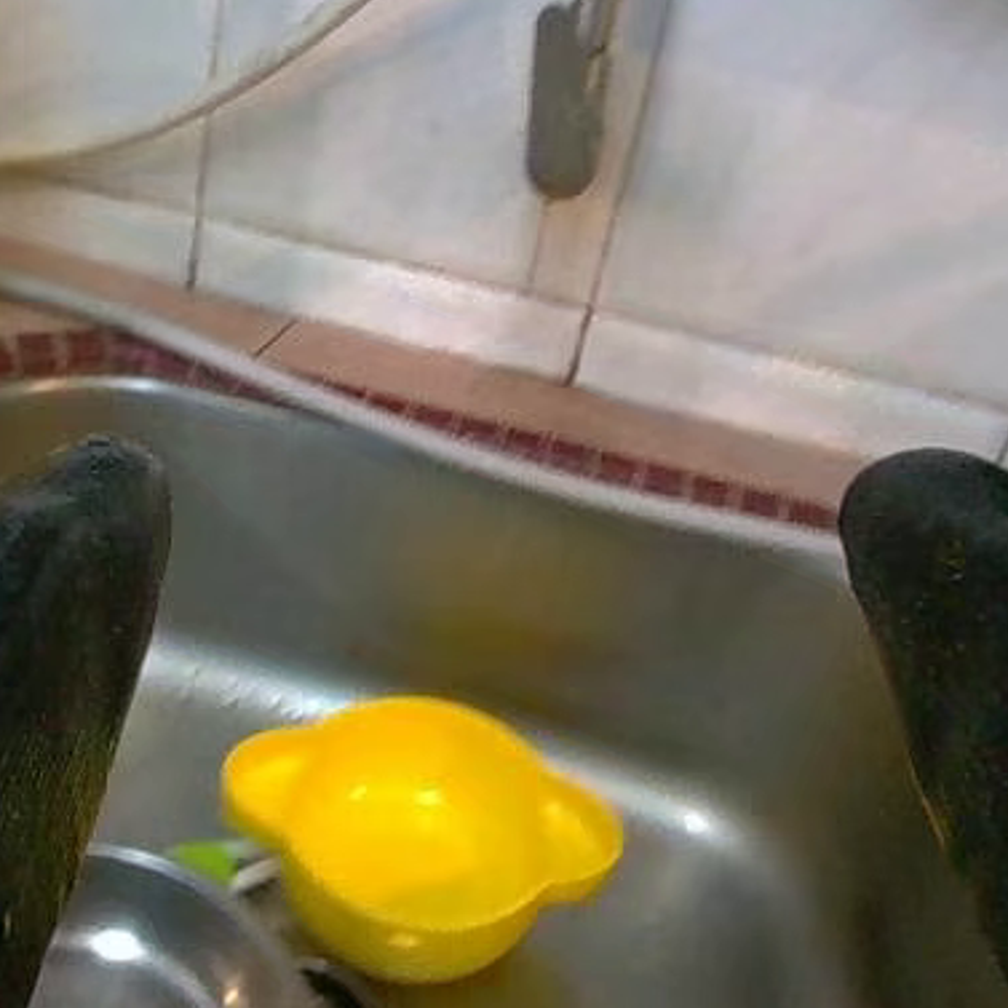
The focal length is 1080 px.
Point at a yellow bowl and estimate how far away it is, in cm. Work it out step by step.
Position in the image: (418, 827)
Edges: (348, 707), (512, 951)
Apparent size = sqrt((512 - 348)^2 + (951 - 707)^2) = 294 px
Real size: about 10.7 cm
Distance = focal length * real size / apparent size = 1080 * 10.7 / 294 = 39.3 cm
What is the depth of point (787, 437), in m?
0.48
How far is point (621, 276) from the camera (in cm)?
47.3
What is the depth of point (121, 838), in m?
0.40
